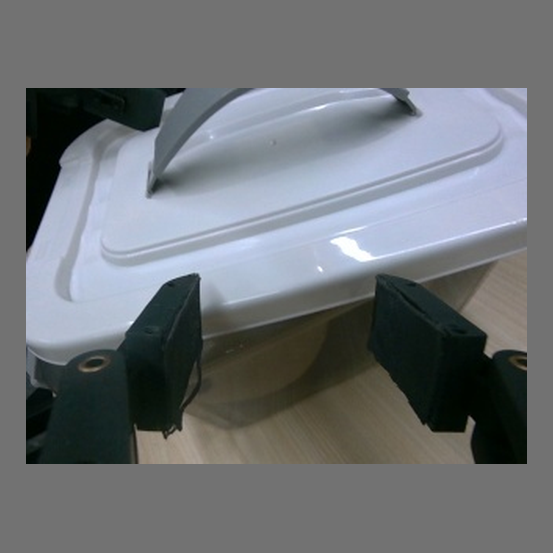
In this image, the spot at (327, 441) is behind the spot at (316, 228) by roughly 2.6 inches.
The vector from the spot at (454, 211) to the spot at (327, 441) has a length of 6.0 inches.
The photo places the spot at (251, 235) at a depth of 5.8 inches.
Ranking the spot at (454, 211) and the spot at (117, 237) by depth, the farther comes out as the spot at (117, 237).
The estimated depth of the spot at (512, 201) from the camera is 4.6 inches.
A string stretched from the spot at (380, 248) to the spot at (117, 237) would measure 4.8 inches.
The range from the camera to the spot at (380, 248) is 4.4 inches.
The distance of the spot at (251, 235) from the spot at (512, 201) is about 3.7 inches.
